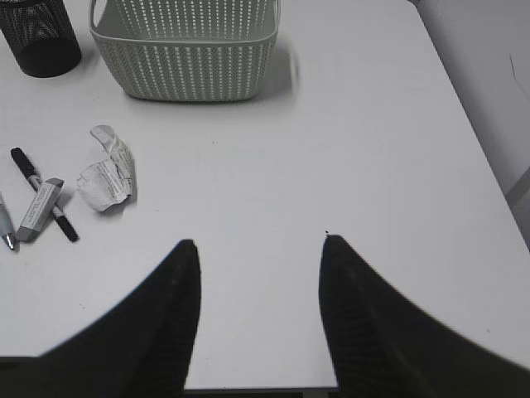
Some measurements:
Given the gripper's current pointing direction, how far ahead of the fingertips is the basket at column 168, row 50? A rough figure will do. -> 34 centimetres.
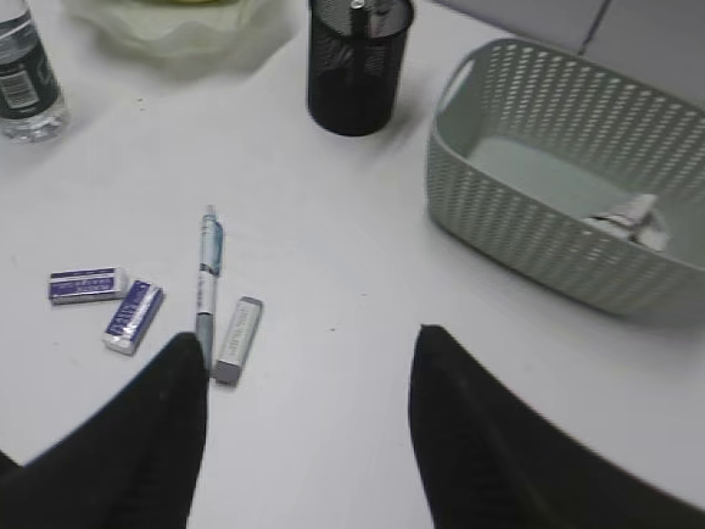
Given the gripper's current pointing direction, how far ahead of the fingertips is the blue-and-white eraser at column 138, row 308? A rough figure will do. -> 24 centimetres.
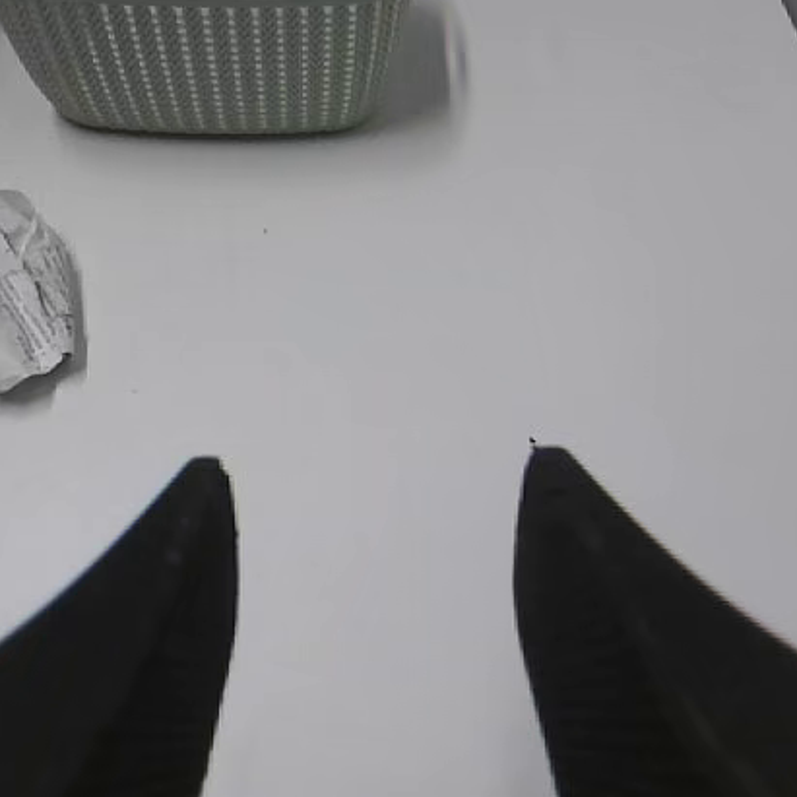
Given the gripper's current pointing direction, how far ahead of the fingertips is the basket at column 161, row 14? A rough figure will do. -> 34 centimetres.
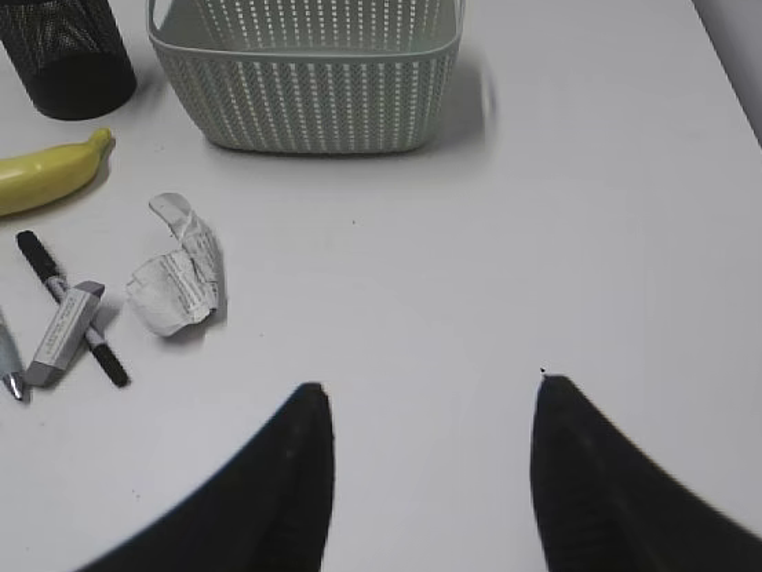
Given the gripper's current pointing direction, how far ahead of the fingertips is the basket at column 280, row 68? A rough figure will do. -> 34 centimetres.
